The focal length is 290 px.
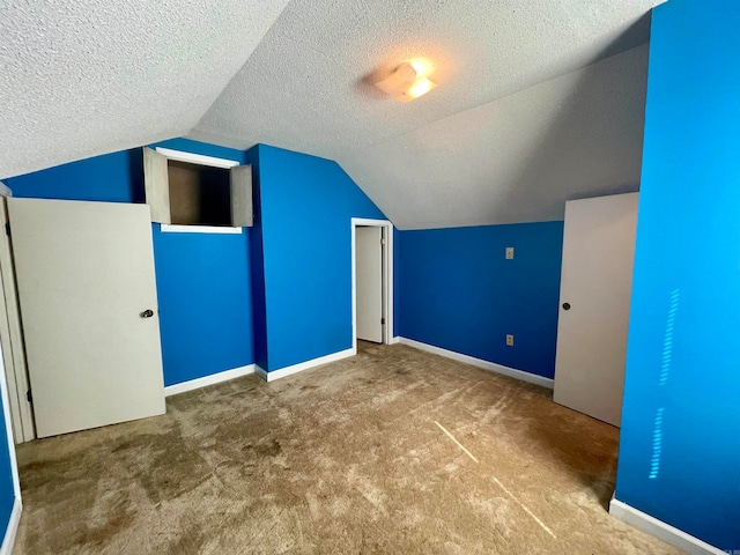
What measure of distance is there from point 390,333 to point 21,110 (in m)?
3.98

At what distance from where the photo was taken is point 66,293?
215 centimetres

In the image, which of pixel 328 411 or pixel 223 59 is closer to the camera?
pixel 223 59

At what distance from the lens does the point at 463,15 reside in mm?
1378

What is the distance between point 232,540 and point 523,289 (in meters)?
3.07

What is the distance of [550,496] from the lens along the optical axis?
1628 mm

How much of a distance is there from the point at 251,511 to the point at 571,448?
2086 millimetres

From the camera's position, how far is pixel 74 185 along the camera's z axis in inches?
91.7

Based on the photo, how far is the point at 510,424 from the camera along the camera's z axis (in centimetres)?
230

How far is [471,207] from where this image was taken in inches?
127

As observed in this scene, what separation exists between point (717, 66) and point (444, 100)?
1.35m

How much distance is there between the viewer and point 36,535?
1.42 meters

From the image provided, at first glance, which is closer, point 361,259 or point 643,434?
point 643,434

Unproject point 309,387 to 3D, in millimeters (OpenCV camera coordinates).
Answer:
(-616, 1120, 2961)

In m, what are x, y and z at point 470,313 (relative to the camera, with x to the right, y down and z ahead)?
(1.23, 0.45, 3.59)

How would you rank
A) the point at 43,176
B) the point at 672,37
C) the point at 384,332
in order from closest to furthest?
the point at 672,37, the point at 43,176, the point at 384,332

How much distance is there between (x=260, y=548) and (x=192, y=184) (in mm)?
3446

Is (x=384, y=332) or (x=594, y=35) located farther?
(x=384, y=332)

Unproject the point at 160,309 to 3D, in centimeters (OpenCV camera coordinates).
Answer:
(-196, 30, 273)

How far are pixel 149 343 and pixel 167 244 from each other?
912 millimetres

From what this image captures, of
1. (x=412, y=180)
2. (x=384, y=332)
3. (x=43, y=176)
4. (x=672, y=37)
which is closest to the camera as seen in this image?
(x=672, y=37)

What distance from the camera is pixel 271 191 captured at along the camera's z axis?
3.03m

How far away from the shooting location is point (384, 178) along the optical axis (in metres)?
3.45
